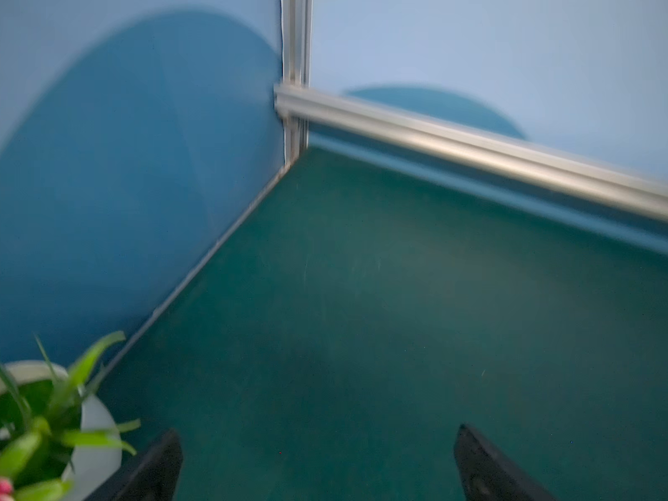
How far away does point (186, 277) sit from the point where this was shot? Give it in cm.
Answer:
33.1 cm
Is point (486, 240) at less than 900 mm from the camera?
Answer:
yes
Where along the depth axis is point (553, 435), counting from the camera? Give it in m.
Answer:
0.245 m
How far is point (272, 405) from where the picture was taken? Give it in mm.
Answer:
234 mm
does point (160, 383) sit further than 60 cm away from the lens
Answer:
no
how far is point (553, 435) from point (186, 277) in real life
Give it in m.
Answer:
0.394 m
